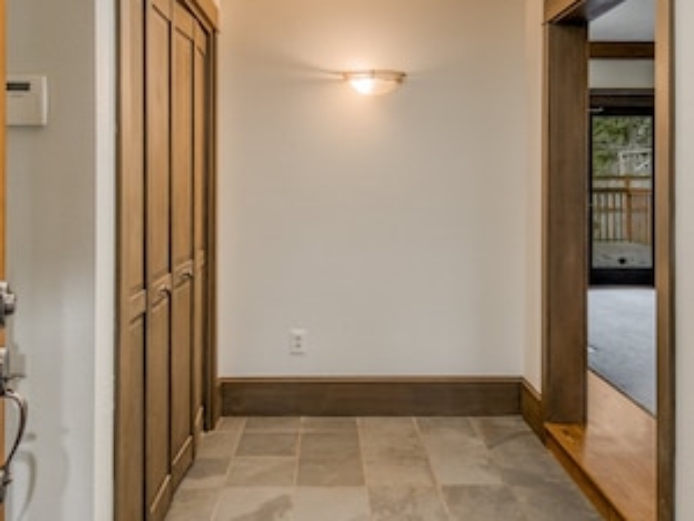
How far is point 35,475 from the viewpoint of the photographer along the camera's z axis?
6.61 ft

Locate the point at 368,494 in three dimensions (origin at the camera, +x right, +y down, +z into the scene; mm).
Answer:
(96, 999, 3225)

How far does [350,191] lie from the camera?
163 inches

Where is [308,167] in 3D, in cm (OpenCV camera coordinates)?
(-22, -55, 411)

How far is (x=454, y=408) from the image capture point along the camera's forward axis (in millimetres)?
4228

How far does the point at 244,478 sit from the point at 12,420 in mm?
1584

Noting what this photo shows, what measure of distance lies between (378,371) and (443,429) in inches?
19.5

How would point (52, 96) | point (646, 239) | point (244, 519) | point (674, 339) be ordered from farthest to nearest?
point (646, 239) → point (244, 519) → point (674, 339) → point (52, 96)

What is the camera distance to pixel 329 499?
10.4 feet

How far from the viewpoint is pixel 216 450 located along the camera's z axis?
3.75 m

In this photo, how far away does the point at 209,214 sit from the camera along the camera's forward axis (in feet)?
12.8

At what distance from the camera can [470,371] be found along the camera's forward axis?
4.25 metres

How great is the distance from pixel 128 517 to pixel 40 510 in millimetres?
430

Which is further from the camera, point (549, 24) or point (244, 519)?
point (549, 24)

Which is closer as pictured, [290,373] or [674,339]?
[674,339]

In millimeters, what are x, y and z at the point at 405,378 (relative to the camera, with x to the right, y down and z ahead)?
(343, 667, 4232)

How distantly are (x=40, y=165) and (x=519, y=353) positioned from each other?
10.0 feet

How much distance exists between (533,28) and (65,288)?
298cm

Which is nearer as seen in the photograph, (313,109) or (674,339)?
(674,339)

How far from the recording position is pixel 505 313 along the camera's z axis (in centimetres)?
423

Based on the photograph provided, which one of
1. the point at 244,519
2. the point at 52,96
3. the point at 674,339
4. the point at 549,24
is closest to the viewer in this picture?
the point at 52,96

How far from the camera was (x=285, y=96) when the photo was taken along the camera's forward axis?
4047mm

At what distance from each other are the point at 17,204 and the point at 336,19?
2.55 m
